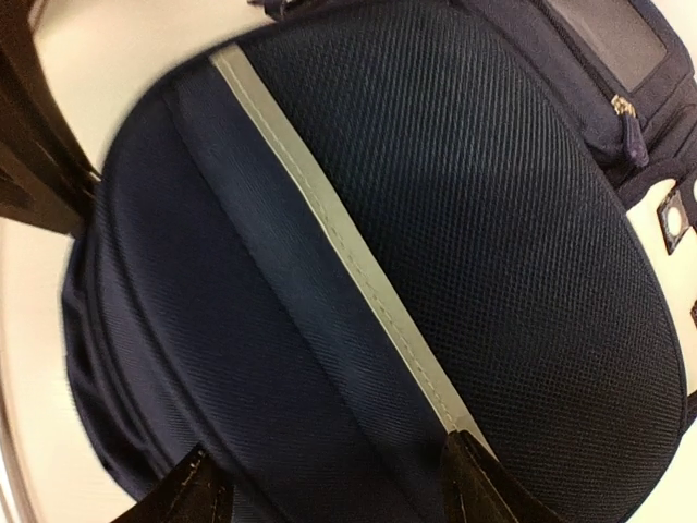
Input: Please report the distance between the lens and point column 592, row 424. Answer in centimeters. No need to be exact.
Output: 10 cm.
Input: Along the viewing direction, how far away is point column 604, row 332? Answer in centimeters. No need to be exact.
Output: 11 cm.
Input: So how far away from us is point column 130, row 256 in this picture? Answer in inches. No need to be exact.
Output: 3 in.
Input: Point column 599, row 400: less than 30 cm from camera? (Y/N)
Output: Y.
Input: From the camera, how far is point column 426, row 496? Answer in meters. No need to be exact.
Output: 0.09 m.
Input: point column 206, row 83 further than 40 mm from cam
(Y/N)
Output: Y.
